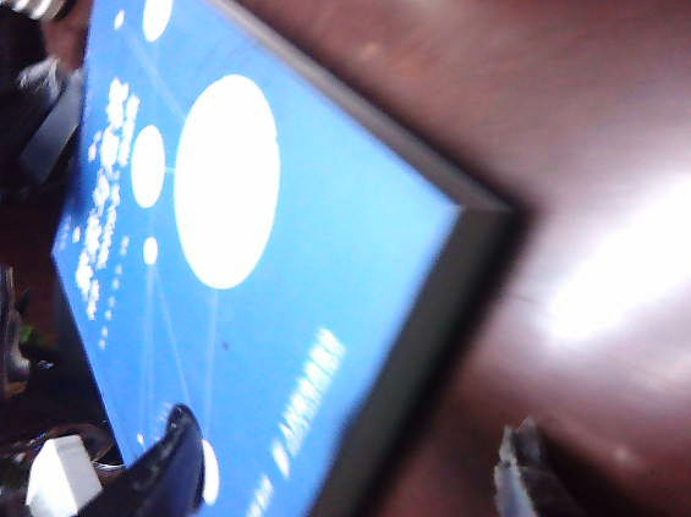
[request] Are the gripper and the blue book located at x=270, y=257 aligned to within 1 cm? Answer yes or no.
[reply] no
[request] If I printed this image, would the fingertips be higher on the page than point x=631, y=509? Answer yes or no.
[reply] yes
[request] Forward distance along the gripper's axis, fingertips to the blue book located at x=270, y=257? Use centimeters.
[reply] 4.6 cm
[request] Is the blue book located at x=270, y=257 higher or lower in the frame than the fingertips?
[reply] higher
